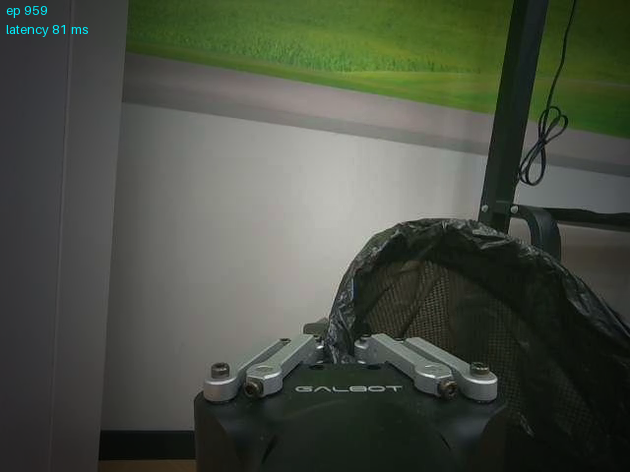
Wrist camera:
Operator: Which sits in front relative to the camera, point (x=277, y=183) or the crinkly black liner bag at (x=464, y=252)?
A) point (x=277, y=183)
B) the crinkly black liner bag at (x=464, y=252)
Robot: B
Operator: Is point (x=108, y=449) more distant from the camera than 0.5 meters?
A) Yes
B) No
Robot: A
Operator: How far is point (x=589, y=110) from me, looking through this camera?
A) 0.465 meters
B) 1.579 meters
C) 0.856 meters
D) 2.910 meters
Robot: C
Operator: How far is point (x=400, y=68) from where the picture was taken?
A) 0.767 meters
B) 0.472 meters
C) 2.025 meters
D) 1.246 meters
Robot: A
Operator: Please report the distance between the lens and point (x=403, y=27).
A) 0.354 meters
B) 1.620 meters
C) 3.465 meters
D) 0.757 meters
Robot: D
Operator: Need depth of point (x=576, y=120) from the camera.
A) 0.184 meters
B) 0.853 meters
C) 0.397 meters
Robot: B
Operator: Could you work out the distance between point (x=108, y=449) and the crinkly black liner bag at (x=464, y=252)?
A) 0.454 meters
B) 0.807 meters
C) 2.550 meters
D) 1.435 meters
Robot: B
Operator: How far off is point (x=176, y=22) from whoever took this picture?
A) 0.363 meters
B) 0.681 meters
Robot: B
